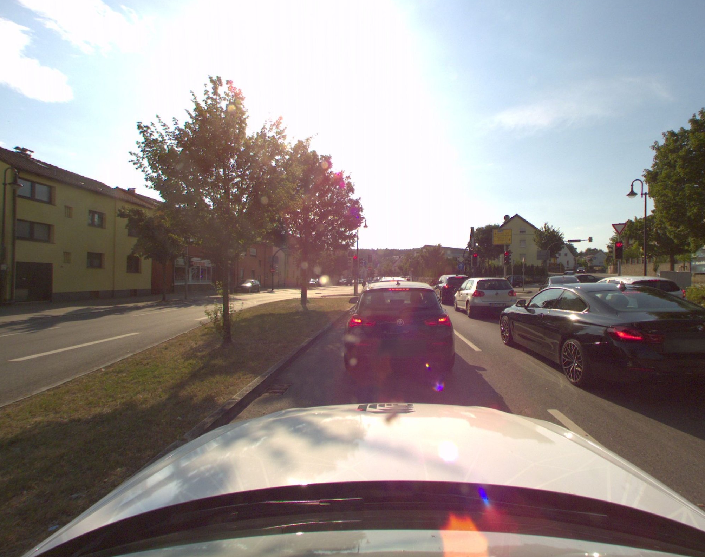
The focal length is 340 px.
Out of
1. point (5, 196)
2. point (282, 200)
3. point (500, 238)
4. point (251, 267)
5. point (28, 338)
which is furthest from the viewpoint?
point (251, 267)

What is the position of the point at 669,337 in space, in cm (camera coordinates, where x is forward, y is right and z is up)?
(360, 363, -66)

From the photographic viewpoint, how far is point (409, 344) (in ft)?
16.4

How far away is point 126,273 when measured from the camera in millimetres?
27013

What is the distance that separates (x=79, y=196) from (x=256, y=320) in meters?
19.0

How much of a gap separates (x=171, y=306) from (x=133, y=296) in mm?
9945

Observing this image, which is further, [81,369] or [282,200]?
[282,200]

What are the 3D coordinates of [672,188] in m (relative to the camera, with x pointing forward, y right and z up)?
(12.52, 12.81, 3.55)

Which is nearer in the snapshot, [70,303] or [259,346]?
[259,346]

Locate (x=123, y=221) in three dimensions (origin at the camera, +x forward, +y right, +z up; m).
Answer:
(26.56, -16.65, 4.14)

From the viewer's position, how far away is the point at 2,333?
1083 cm

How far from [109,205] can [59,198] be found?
12.4ft

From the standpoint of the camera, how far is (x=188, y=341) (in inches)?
318

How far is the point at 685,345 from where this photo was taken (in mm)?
3506

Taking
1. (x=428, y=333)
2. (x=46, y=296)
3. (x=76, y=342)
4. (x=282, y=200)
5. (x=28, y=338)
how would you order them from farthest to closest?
(x=46, y=296) > (x=28, y=338) > (x=76, y=342) > (x=282, y=200) > (x=428, y=333)

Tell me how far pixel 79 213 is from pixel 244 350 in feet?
74.6

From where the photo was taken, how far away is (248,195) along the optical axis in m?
6.66

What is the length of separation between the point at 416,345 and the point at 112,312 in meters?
18.1

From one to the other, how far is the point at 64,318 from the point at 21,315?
2.79 meters

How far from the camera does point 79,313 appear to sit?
1705cm

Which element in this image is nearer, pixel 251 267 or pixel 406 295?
pixel 406 295

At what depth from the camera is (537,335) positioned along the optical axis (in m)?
7.45

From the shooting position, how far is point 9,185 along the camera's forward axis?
60.8 ft
